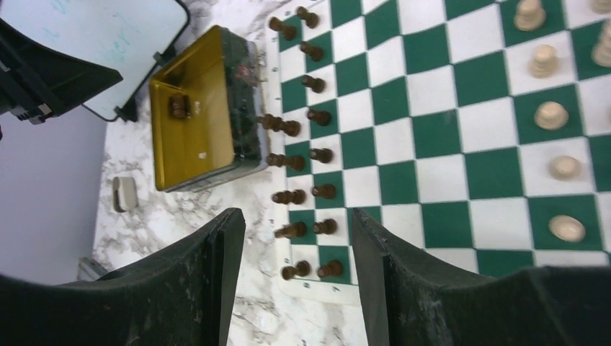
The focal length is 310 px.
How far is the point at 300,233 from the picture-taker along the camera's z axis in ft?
1.093

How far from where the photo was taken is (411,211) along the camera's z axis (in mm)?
268

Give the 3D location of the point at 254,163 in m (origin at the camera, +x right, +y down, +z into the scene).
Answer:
(-0.060, -0.013, 0.356)

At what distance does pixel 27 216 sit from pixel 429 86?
78.6 centimetres

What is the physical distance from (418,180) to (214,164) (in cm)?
27.7

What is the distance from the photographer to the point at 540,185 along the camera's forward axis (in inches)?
8.46

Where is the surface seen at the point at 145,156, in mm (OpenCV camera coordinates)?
(-289, -32, 558)

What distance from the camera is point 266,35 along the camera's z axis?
15.18 inches

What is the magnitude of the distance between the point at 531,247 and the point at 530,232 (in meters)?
0.010

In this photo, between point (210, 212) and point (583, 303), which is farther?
point (210, 212)

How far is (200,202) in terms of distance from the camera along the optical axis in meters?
0.452

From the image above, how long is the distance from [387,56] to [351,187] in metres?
0.126

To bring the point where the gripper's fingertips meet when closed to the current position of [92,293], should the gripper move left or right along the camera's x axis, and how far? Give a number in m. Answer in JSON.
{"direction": "left", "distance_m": 0.025}

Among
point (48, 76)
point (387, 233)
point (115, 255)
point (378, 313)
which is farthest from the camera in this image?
point (115, 255)

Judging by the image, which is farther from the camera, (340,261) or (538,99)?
(340,261)

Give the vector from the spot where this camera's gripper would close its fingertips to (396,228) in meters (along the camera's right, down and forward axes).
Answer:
(0.084, 0.028, 0.126)

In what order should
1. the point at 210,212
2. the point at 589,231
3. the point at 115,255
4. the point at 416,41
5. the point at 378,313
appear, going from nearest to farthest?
1. the point at 378,313
2. the point at 589,231
3. the point at 416,41
4. the point at 210,212
5. the point at 115,255

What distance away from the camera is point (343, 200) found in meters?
0.309

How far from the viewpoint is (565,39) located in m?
0.210

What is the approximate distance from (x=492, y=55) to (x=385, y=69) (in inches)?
3.40

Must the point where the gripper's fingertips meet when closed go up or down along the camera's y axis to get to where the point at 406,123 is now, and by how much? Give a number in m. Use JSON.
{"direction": "up", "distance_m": 0.064}

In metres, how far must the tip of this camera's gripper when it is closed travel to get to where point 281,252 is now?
0.219

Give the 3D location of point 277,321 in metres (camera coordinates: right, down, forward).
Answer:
(-0.034, 0.168, 0.356)

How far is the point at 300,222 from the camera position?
0.337m

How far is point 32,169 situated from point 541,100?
0.829 m

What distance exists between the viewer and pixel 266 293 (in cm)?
36.8

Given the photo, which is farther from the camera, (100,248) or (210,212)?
(100,248)
